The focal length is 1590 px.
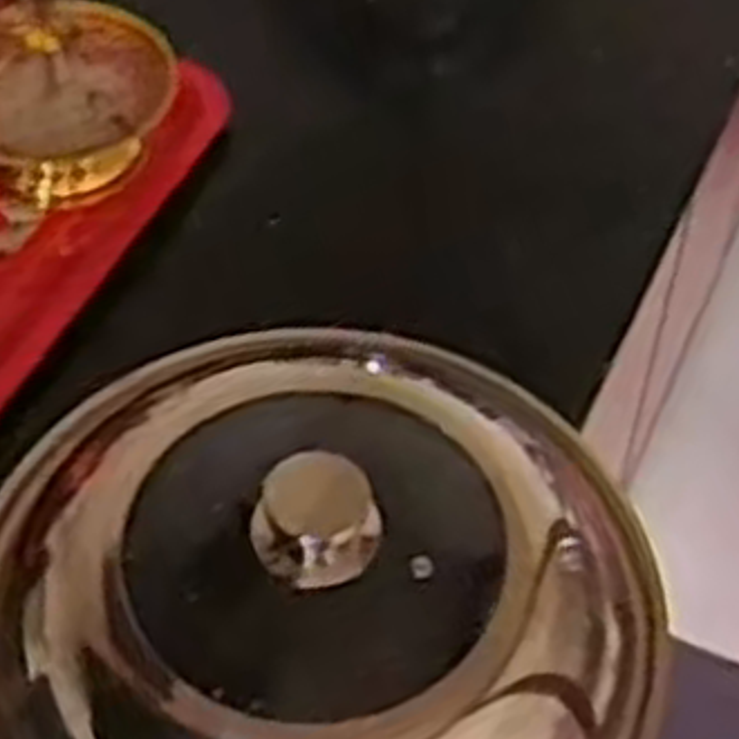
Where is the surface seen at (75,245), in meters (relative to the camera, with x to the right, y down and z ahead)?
(-0.182, -0.077, 0.991)

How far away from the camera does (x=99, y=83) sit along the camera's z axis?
99.6 cm

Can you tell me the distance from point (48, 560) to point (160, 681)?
97mm

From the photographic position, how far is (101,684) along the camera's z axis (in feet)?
2.606

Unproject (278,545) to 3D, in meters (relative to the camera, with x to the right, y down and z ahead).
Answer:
(-0.044, 0.085, 0.787)

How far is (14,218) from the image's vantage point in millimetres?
1030

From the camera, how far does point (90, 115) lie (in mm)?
1002

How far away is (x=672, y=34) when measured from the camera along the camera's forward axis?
4.532ft

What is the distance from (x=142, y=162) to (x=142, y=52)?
0.235 ft

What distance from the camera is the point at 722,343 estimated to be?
2.051 metres

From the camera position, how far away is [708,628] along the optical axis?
2.019m

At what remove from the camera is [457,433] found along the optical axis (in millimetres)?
828

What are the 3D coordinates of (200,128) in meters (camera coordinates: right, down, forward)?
(-0.112, -0.160, 1.053)

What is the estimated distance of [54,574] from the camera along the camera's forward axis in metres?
0.830

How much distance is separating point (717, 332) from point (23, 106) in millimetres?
1238
